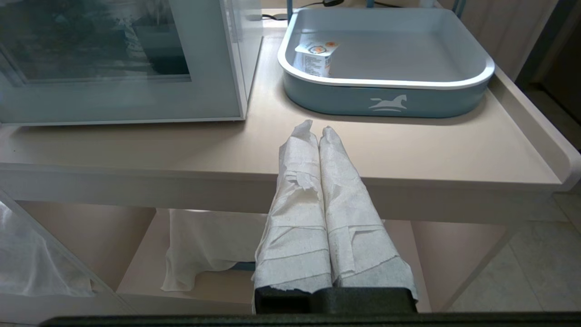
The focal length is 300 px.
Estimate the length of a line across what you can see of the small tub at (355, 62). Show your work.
True size: about 34.1 cm
Opposite edges: (279, 62), (493, 62)
Apparent size = 493 - 279 = 214 px
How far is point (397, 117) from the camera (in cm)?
46.3
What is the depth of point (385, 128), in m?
0.45
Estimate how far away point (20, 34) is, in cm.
37.3
